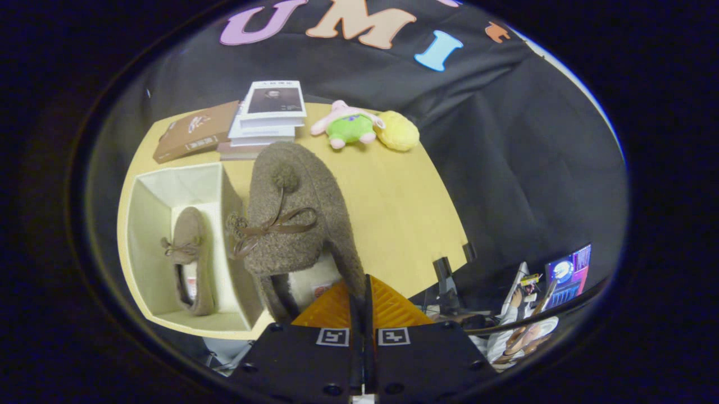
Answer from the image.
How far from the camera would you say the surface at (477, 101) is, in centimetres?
76.2
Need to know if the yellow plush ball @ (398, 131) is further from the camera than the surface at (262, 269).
Yes
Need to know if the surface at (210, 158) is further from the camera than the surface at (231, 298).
Yes
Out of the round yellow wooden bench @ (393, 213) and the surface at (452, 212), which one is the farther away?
surface at (452, 212)
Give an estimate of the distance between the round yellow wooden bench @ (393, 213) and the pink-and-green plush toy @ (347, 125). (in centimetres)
31.3
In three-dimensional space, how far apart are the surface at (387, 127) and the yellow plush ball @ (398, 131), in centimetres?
4.1
